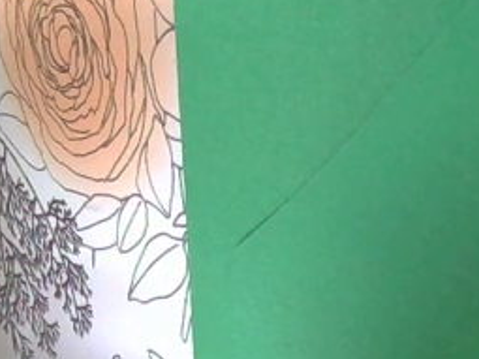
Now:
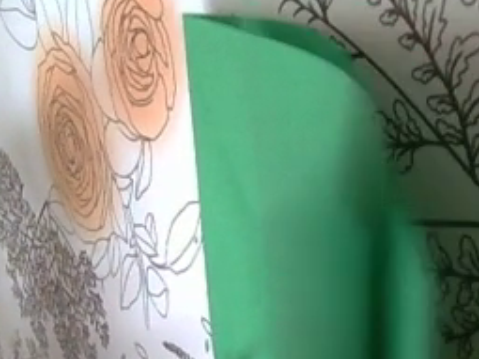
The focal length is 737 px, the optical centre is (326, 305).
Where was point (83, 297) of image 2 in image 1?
[46, 260]
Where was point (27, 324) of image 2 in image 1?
out of view
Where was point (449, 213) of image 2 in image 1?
moved
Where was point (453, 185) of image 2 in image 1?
moved
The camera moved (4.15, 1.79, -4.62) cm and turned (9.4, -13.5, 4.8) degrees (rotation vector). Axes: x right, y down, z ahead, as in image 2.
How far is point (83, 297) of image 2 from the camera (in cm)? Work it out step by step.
In image 1: (46, 260)
Lens distortion: small
Without the rotation = (46, 260) rotated by (-9.4, 13.5, -4.8) degrees = (233, 396)
Disparity in x = 233 - 83 = 150 px
Pixels from centre = 233 - 326 = -93 px
Depth = (focal length * move right - pixels from centre * move ahead) / disparity = (737 * 4.15 - (-93) * (-4.62)) / 150 = (3058.55 - 429.66) / 150 = 2628.89 / 150 = 17.5 cm
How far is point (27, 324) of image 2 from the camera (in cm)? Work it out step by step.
In image 1: out of view, so can't triangulate
Estimated depth: about 22.8 cm
